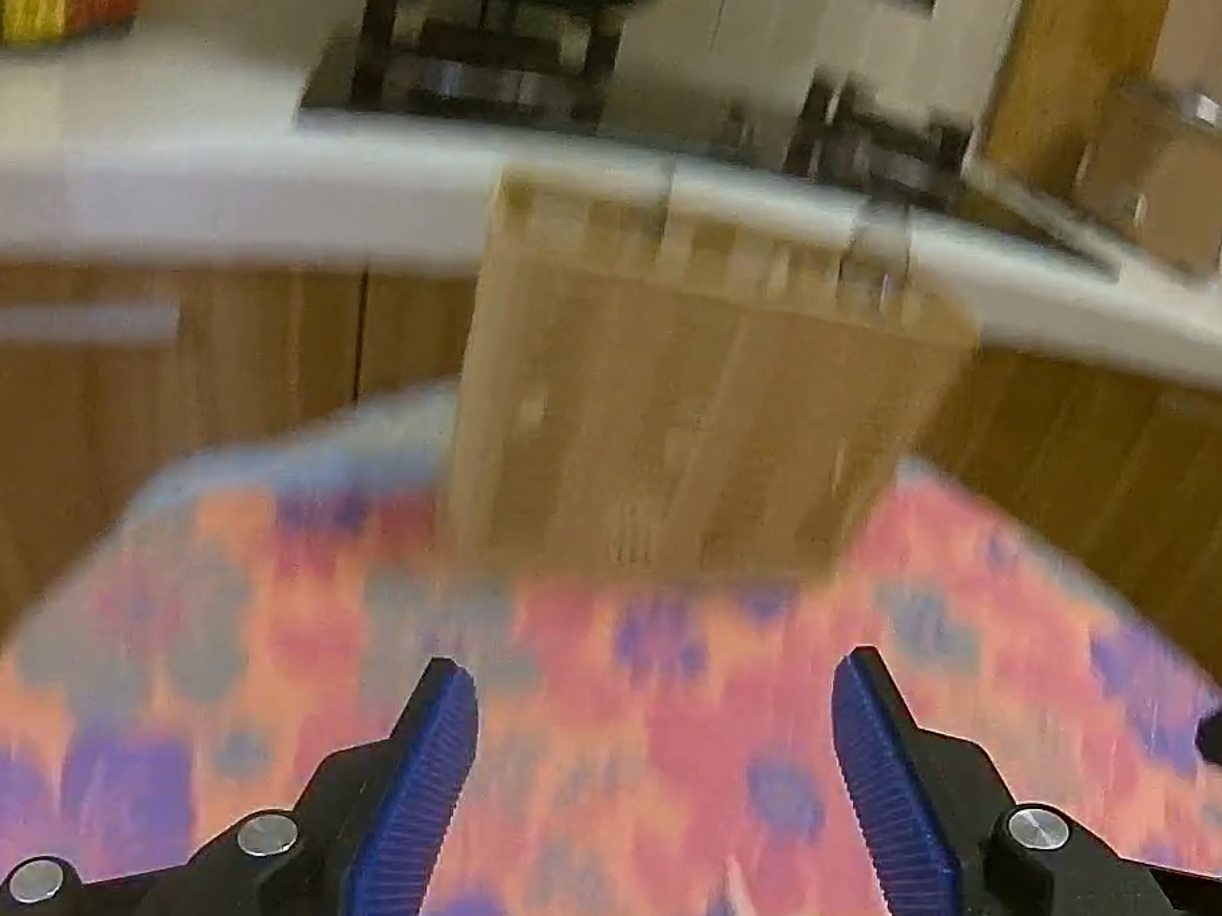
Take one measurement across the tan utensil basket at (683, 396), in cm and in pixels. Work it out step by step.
Real span ≈ 14.8 cm
Edge pixels: (686, 578), (738, 223)
Span in the image = √((738 − 686)² + (578 − 223)²) = 359 px
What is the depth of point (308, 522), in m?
0.314
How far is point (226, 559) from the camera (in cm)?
28.3
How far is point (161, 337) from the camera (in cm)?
38.9
